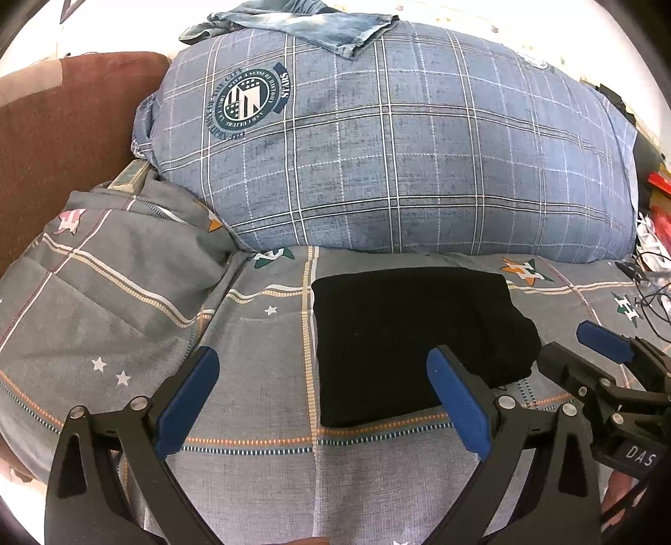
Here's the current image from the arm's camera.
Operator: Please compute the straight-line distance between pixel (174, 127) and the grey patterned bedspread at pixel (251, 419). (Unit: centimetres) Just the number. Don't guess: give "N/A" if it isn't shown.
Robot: 49.9
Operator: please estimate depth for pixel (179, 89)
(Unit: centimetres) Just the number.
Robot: 35.2
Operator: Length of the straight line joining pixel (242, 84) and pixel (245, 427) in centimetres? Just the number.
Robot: 50.1
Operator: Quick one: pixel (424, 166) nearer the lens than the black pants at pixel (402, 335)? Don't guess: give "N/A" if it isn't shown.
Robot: no
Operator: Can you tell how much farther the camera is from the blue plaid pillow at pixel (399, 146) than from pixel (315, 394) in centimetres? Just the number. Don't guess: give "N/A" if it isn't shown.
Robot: 14.4
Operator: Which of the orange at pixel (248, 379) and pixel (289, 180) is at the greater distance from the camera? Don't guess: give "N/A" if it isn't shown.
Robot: N/A
